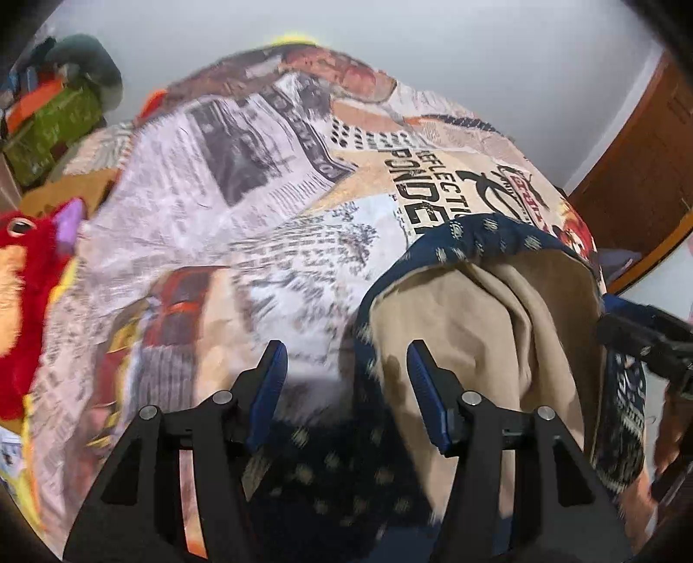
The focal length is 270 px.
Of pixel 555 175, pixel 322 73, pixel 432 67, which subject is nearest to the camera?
pixel 322 73

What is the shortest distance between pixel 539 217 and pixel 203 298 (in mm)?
398

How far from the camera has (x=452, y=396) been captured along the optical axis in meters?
0.077

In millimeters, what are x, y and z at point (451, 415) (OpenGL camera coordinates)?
(32, -42, -69)

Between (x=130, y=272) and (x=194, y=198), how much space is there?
106mm

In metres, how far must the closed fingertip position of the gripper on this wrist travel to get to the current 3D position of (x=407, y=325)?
0.041

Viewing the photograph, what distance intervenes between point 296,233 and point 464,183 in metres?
0.189

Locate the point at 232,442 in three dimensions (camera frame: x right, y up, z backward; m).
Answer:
(-0.033, -0.047, -0.061)

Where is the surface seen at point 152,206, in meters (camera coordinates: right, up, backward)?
(-0.212, 0.078, -0.223)

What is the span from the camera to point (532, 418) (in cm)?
6.0

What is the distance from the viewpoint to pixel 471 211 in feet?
0.786

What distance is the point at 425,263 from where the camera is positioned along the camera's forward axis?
0.495 feet

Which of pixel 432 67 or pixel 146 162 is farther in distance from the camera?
pixel 432 67

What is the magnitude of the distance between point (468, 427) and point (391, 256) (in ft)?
0.487

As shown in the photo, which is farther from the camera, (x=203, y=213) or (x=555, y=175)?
(x=555, y=175)

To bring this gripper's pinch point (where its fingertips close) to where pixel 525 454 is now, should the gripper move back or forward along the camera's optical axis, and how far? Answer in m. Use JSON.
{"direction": "back", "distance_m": 0.077}

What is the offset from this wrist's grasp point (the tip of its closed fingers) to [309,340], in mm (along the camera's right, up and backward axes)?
(-26, -7, -45)

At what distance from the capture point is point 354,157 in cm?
30.8

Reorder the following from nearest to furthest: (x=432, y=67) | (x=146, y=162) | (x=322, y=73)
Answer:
(x=146, y=162)
(x=322, y=73)
(x=432, y=67)

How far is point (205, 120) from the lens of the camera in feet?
0.852

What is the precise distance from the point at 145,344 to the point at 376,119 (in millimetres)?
394

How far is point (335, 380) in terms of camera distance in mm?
178

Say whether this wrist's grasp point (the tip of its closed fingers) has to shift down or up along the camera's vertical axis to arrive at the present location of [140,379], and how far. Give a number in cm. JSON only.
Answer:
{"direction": "down", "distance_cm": 4.2}

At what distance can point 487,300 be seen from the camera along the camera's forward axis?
0.155m

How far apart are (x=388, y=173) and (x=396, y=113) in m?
0.178

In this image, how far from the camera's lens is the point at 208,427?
0.193 feet

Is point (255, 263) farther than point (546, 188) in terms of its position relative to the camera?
No
